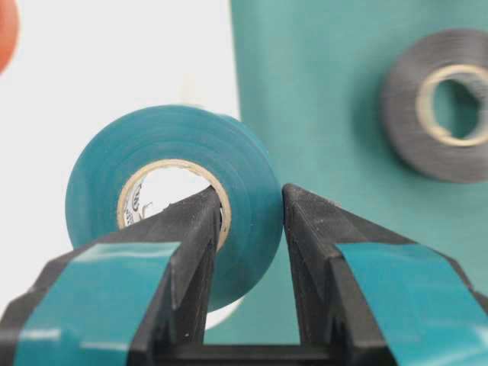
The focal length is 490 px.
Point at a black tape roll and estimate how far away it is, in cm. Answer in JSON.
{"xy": [451, 53], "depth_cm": 21.7}
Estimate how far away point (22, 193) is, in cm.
25.0
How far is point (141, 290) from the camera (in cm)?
7.5
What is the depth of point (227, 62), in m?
0.204
